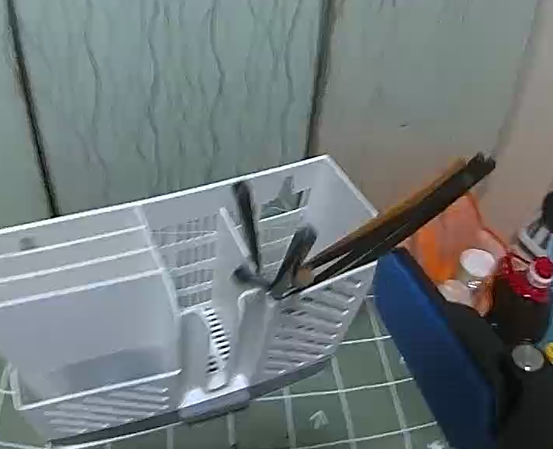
Give the depth of the white slotted plastic caddy located at x=98, y=308 relative to the camera. (Unit: millimeters) 244 mm
Guess how far pixel x=533, y=63 is from the lens. (Unit: millimeters) 789 mm
Which is nearer to us in this shot, pixel x=416, y=440 or pixel x=240, y=35? pixel x=416, y=440
What is the distance between the camera and pixel x=317, y=222 in millimeters? 354 mm
Figure out the depth difference between pixel x=389, y=392 and the closer pixel x=388, y=264
(Unit: millimeters) 295 mm
